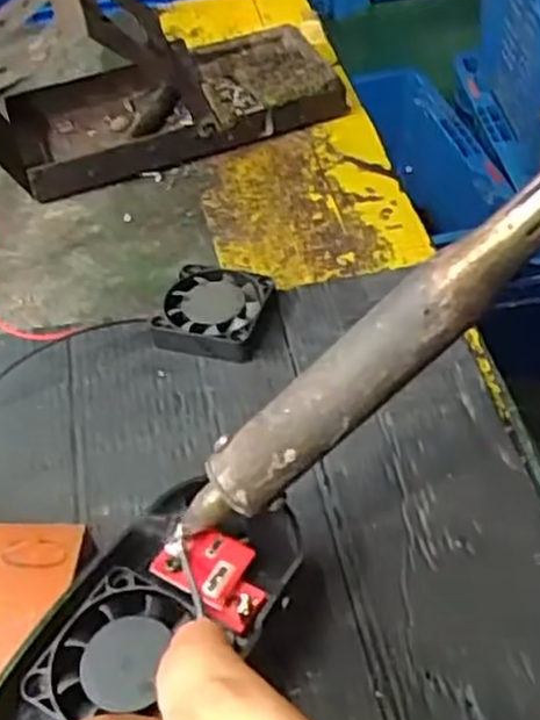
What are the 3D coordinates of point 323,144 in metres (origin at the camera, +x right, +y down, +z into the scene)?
(0.026, -0.106, 0.409)

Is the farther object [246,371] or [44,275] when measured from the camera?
[44,275]

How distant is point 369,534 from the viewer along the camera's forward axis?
261 millimetres

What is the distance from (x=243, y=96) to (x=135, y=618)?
0.931ft

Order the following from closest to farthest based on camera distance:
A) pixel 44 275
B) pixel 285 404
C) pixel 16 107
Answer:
pixel 285 404 → pixel 44 275 → pixel 16 107

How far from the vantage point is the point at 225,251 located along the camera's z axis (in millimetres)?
366

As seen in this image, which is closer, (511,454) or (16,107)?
(511,454)

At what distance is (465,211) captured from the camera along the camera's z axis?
1.125 metres

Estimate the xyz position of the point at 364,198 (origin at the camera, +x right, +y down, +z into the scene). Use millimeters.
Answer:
(43, -74, 379)

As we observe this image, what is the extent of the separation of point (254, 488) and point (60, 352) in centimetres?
13.8

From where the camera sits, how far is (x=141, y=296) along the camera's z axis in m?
0.349

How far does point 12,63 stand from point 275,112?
12.3cm

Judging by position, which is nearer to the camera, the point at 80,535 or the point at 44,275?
the point at 80,535

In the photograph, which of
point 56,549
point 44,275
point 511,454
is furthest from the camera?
point 44,275

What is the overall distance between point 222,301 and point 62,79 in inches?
7.18

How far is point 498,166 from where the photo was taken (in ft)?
3.570

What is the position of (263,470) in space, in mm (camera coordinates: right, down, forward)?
(-2, 28, 210)

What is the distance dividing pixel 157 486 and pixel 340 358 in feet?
0.332

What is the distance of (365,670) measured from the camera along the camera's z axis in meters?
0.232

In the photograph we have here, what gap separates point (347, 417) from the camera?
0.207 metres

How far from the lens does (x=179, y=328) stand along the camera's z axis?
318 mm

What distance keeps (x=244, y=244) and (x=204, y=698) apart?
25.1cm

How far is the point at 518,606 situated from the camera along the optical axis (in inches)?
9.35
